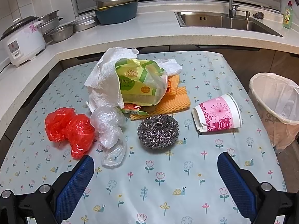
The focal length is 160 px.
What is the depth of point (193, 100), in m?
0.38
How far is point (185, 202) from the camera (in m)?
0.21
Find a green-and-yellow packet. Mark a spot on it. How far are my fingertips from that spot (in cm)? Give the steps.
Where the fingertips would meet: at (154, 150), depth ≈ 13.1 cm
Green-and-yellow packet: at (139, 82), depth ≈ 29.7 cm
Forward = object depth - fingertip depth = 29.7 - 13.1 = 16.6 cm
Right of the fingertips ≈ -2.7 cm
Down from the fingertips ≈ -8.5 cm
Distance = sqrt(forward^2 + right^2 + down^2) = sqrt(16.6^2 + (-2.7)^2 + (-8.5)^2) = 18.8 cm
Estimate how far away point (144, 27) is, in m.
0.68
